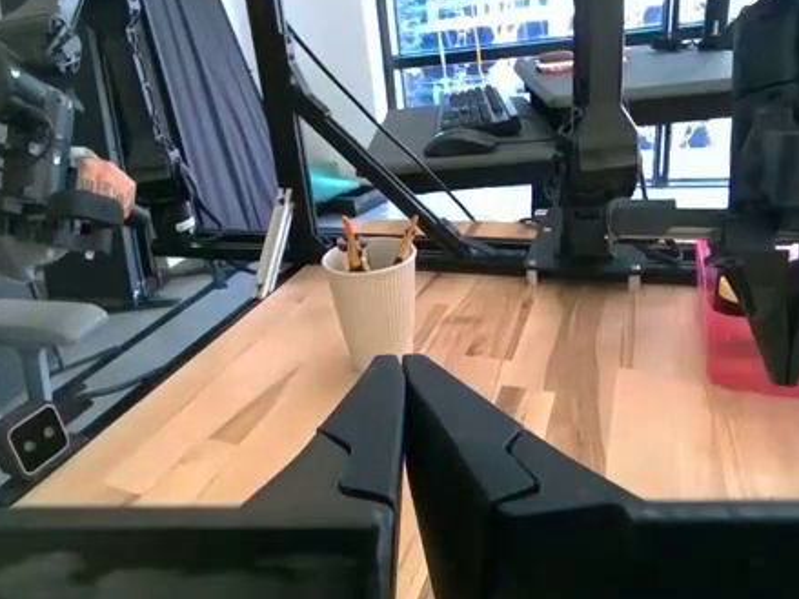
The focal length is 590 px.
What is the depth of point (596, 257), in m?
0.656
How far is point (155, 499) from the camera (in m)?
0.428
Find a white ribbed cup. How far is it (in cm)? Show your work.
Position in the image: (372, 294)
Edges: (338, 312), (413, 290)
Apparent span = sqrt((413 - 338)^2 + (312 - 290)^2) = 78 px
Actual span: about 6.8 cm
Depth = focal length * actual span / apparent span = 590 * 6.8 / 78 = 51.4 cm
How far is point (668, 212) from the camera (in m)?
0.327
